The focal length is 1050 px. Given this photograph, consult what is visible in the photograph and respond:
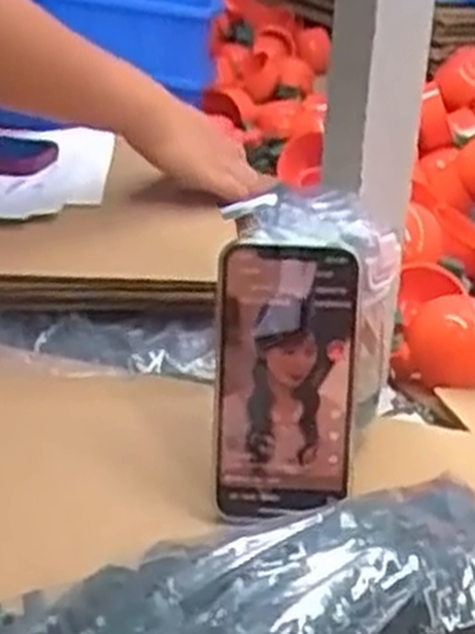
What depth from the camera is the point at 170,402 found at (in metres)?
0.647

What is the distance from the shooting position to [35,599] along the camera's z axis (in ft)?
1.444

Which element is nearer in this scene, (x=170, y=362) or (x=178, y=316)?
(x=170, y=362)

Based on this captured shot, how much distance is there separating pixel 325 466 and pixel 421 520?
0.359 feet

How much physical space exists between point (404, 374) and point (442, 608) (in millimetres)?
321

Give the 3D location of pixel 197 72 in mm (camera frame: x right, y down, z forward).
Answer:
(-43, -271, 1192)

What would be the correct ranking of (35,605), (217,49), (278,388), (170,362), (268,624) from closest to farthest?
(268,624) → (35,605) → (278,388) → (170,362) → (217,49)

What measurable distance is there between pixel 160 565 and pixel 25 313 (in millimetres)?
355

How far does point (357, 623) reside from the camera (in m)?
0.394

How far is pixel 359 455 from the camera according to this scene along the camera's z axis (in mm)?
626

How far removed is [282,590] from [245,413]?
152 mm

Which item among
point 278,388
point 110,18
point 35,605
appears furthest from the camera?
point 110,18

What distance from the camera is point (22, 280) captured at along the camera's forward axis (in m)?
0.750

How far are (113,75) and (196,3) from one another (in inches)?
15.51

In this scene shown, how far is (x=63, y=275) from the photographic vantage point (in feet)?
2.471

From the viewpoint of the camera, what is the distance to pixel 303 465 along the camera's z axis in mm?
545

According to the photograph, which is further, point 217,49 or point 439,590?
point 217,49

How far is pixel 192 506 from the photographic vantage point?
2.037 feet

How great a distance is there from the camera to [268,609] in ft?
1.296

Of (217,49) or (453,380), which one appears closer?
(453,380)

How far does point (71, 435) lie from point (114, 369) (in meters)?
0.070

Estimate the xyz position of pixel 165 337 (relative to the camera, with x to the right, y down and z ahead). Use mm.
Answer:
(-48, 14, 715)

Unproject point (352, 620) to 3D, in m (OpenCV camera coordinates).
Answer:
(0.044, 0.117, 0.394)
